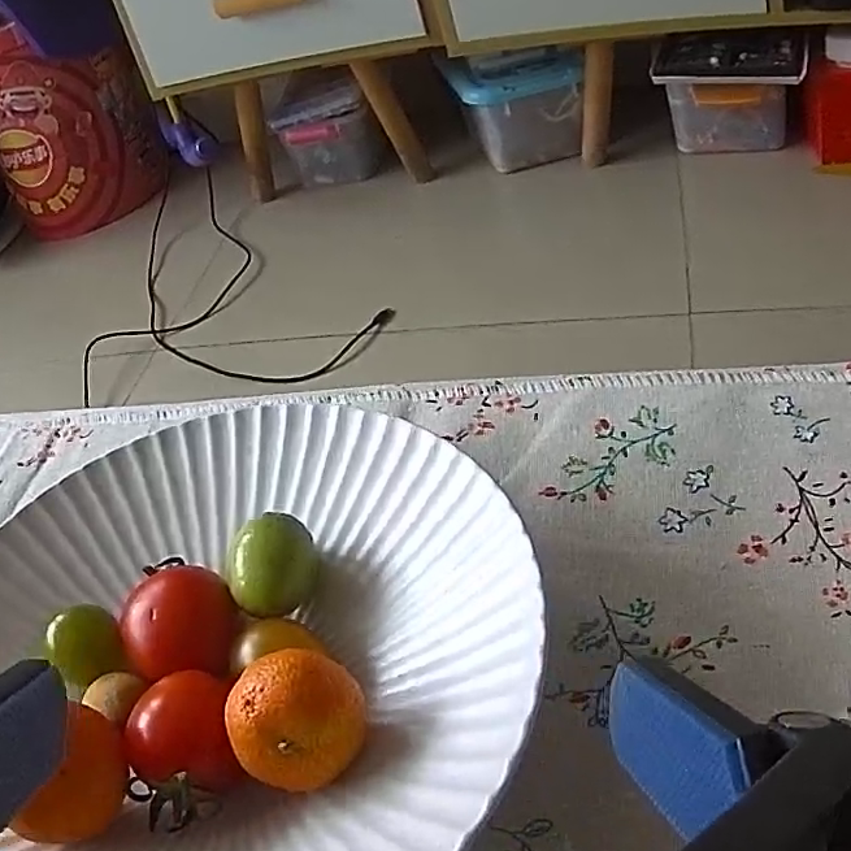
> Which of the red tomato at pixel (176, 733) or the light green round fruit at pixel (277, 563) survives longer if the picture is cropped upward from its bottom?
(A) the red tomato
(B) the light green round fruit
B
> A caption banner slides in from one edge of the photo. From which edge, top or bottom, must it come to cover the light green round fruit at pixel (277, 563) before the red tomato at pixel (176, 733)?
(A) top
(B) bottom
A
